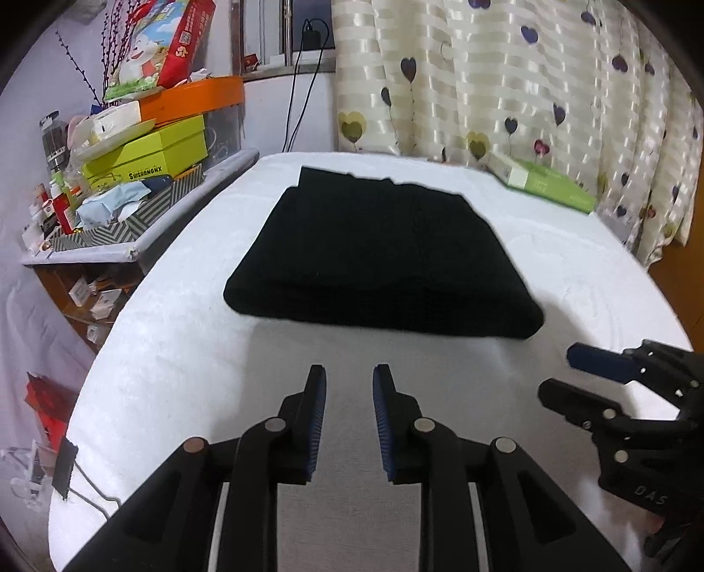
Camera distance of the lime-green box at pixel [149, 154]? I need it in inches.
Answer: 12.5 in
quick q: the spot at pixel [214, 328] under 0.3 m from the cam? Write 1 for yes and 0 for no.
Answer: 1
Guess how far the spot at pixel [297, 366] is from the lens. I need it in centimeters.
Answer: 15.7 cm
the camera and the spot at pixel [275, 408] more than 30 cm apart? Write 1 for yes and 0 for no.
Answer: 0
